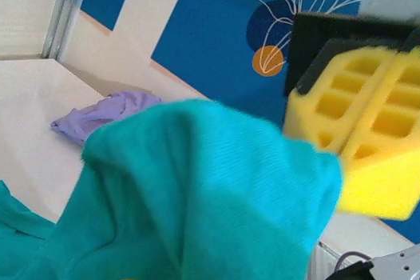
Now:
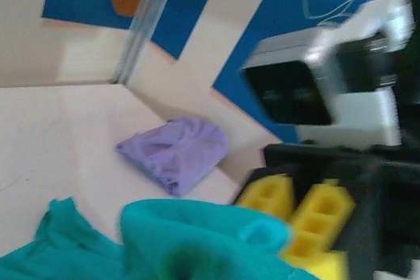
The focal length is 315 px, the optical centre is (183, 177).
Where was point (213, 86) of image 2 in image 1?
[152, 58]
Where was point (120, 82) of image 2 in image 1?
[51, 57]
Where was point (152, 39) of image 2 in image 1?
[82, 8]
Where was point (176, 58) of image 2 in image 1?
[111, 29]
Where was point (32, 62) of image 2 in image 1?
out of view
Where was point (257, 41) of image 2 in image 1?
[193, 8]
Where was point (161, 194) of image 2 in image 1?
hidden
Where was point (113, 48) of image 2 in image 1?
[40, 18]
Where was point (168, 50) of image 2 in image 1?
[102, 19]
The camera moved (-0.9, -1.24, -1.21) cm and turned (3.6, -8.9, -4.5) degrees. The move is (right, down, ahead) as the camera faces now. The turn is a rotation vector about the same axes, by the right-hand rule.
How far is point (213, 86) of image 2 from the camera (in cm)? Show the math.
In image 1: (152, 58)
Lens distortion: small
Without the rotation = (152, 58) rotated by (-3.6, 8.9, 4.5) degrees = (210, 80)
Parallax in y = 80 − 86 = -6 px, too small to triangulate
Estimated depth ≈ 74.4 cm
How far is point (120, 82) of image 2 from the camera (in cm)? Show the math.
In image 1: (51, 57)
Lens distortion: small
Without the rotation = (51, 57) rotated by (-3.6, 8.9, 4.5) degrees = (116, 77)
Parallax in y = 77 − 82 = -5 px, too small to triangulate
Estimated depth ≈ 85.4 cm
